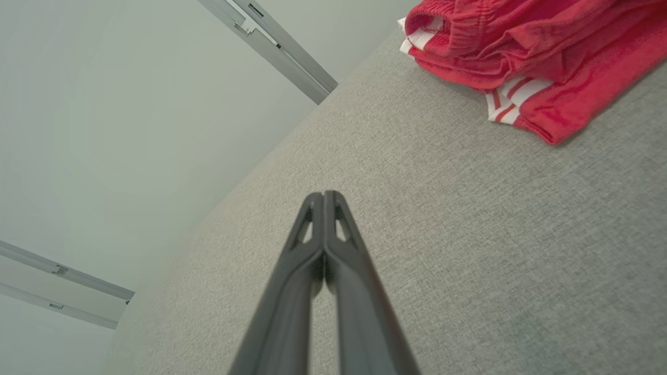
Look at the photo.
Q: Camera distance of the garment @ (x=547, y=21)?
a) 0.158 metres b) 0.223 metres
A: a) 0.158 metres
Q: Any idea how far the spot at (x=443, y=119) is from the garment @ (x=547, y=21)?
a) 0.213 metres b) 0.097 metres
A: b) 0.097 metres
Q: hey which is further back, the spot at (x=499, y=26) or the spot at (x=364, y=17)
a) the spot at (x=364, y=17) b) the spot at (x=499, y=26)
A: a) the spot at (x=364, y=17)
